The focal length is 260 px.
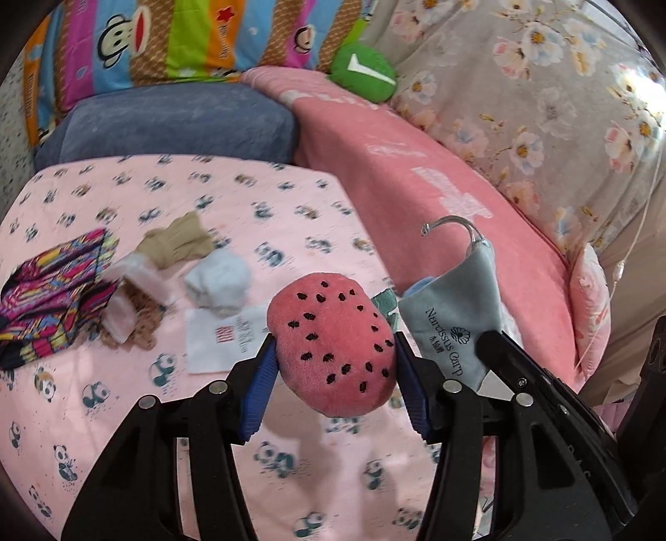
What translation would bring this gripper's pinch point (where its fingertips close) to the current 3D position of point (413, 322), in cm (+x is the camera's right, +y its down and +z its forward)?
(5.1, -0.2, 2.6)

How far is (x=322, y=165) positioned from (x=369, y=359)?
0.68m

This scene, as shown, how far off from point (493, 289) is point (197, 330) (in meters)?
0.24

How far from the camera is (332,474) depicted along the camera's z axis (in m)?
0.18

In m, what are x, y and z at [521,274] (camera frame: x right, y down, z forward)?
(0.467, 0.010, 0.514)

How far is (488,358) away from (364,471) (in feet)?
0.54

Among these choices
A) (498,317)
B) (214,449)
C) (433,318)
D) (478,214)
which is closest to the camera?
(214,449)

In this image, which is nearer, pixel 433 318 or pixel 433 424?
pixel 433 424

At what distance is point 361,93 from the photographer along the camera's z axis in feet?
3.42

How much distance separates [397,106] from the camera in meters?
1.10

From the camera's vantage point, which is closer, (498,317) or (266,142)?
(498,317)

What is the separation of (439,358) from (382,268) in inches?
9.45

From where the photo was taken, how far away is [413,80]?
0.96m

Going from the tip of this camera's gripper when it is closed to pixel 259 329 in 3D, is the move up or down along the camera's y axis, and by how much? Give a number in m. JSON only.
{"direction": "down", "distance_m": 0.023}

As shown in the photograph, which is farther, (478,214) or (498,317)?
(478,214)

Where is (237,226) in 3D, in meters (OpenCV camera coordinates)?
(-0.126, -0.057, 0.315)

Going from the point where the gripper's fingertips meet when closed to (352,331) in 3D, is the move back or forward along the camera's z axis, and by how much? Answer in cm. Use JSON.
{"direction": "back", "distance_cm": 2.4}

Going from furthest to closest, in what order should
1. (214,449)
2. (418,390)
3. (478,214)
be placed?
(478,214) > (418,390) > (214,449)

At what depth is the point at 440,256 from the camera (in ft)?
1.69

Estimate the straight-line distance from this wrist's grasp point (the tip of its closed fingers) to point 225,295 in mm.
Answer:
129

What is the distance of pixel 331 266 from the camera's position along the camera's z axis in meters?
0.34

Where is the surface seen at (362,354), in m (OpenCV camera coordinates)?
(0.012, 0.035, 0.101)

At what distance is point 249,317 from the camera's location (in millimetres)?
245

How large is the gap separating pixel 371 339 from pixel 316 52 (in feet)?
4.24

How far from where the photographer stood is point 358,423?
0.22 metres

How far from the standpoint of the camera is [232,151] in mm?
637

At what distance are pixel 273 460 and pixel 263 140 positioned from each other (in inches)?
30.59
